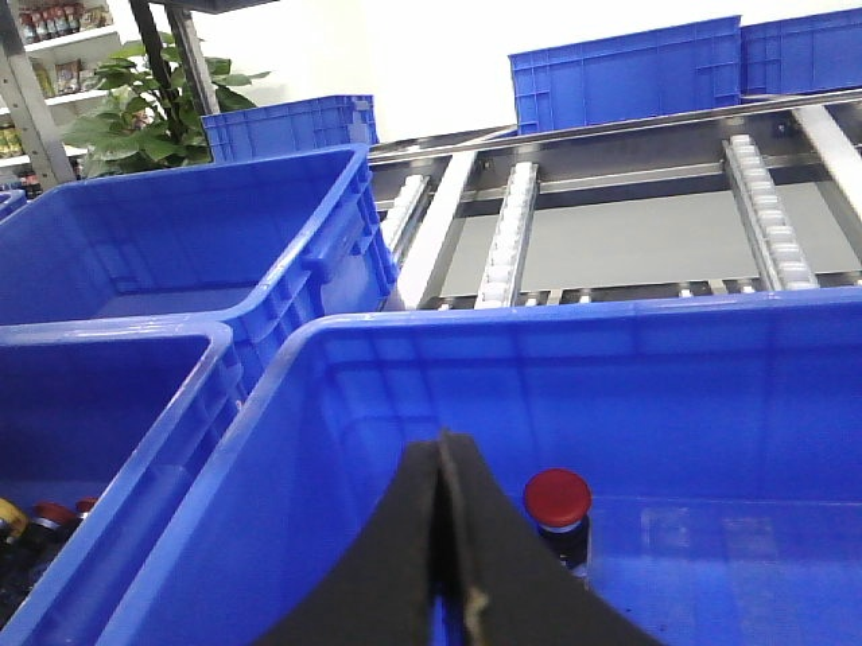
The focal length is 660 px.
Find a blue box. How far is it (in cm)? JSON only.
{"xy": [671, 70], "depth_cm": 129.0}
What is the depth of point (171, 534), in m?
0.310
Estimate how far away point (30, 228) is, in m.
0.784
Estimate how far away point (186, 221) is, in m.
0.818
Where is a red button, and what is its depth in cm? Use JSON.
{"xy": [558, 498], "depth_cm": 38.6}
